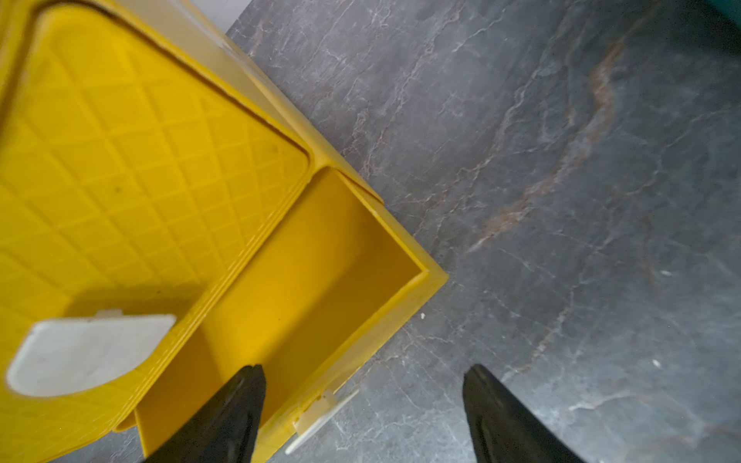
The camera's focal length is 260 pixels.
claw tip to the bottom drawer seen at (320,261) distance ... 3.8 inches
